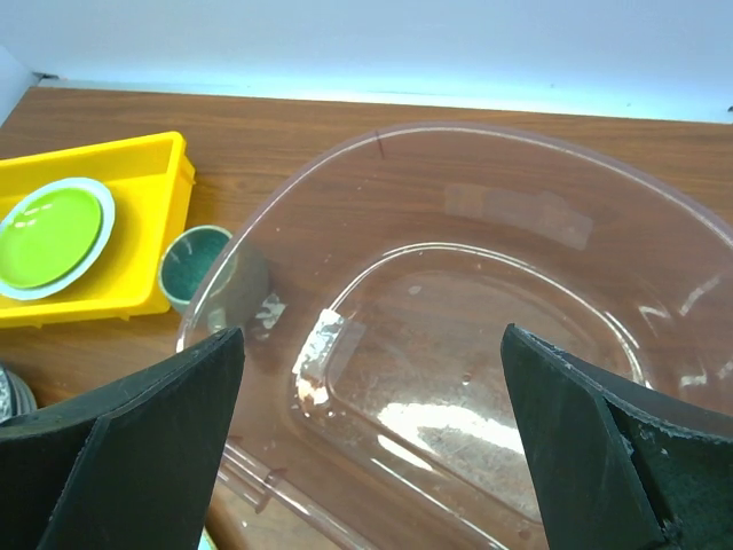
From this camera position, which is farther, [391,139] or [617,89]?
[617,89]

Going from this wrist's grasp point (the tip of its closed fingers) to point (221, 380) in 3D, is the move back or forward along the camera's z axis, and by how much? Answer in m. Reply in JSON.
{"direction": "back", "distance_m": 0.021}

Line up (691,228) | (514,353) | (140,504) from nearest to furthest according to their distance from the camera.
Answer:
1. (140,504)
2. (514,353)
3. (691,228)

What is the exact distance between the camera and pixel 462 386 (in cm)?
44.8

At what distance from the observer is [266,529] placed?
426mm

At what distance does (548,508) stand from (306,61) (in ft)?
2.148

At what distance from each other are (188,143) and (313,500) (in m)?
0.520

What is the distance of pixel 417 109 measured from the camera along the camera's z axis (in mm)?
609

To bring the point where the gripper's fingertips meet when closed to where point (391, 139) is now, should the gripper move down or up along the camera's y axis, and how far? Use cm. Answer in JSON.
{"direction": "up", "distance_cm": 14.3}

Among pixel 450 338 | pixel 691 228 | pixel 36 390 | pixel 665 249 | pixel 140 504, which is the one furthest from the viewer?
pixel 36 390

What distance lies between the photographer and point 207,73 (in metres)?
0.700

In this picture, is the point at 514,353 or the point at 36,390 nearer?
the point at 514,353

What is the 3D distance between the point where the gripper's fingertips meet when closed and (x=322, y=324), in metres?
0.356

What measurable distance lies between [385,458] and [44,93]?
0.846 m

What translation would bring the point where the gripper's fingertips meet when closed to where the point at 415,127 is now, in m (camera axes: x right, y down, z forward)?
(0.036, -0.152, 0.242)

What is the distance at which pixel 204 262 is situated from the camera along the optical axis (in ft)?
1.693

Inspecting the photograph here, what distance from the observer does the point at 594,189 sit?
14.47 inches

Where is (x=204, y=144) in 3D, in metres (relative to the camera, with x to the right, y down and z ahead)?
(-0.250, -0.200, 0.653)

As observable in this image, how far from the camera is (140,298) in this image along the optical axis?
487mm

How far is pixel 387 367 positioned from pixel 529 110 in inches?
14.84

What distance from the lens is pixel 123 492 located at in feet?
0.258

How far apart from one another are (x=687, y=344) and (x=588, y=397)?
370mm

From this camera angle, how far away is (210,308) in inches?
14.32

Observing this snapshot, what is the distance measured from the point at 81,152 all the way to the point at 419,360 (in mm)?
532

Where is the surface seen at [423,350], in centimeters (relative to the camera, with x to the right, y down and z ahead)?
(4.9, 7.1, 47.1)

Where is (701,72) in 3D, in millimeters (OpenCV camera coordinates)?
(372, -239, 508)
